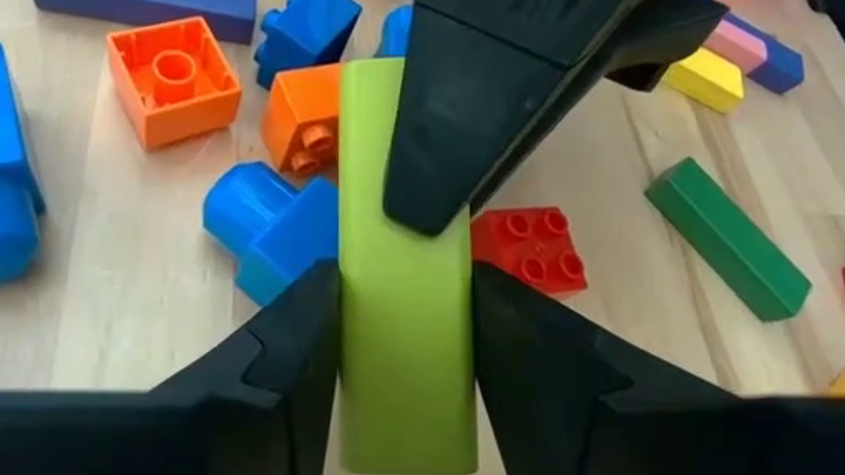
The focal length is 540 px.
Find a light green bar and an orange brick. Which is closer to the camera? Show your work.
Light green bar: pixel (407, 407), depth ≈ 9.2 cm
Orange brick: pixel (178, 88), depth ≈ 16.8 cm
Compare the depths: 9.2 < 16.8
Closer to the camera: light green bar
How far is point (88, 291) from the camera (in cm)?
15.2
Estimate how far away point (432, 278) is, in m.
0.095
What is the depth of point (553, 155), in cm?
23.5
